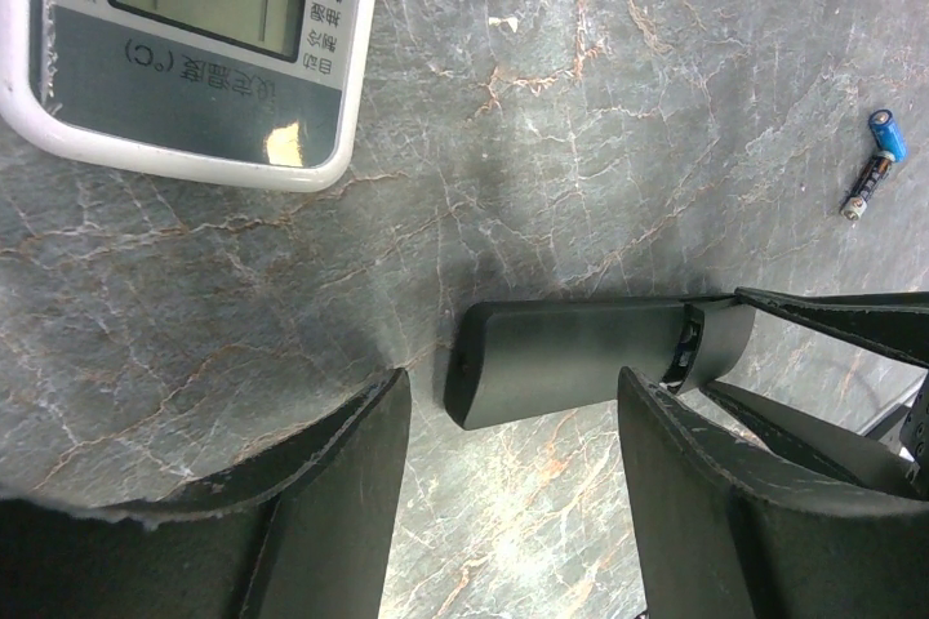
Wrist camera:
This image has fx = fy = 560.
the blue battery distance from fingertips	10 inches.
